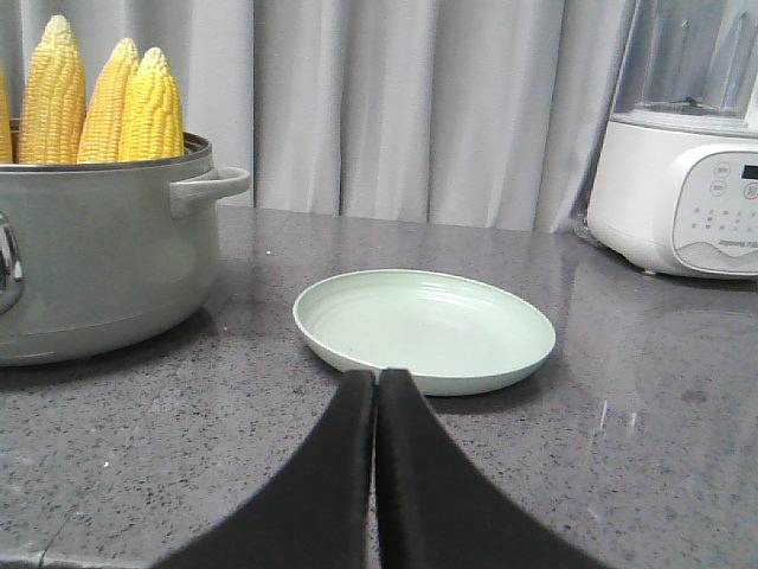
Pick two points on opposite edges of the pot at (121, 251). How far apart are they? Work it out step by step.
Physical size ≈ 12.0 cm
Opposite edges: (106, 162), (137, 340)
Size in pixels = sqrt((137 - 106)^2 + (340 - 162)^2) = 181 px
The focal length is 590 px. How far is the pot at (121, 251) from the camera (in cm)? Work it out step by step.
Distance = focal length * physical size / size in pixels = 590 * 12.0 / 181 = 39.1 cm
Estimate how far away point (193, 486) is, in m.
0.298
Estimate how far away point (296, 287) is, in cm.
57.1
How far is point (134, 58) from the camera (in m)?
0.512
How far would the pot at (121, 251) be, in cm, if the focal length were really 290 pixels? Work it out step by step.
Distance = focal length * physical size / size in pixels = 290 * 12.0 / 181 = 19.2 cm
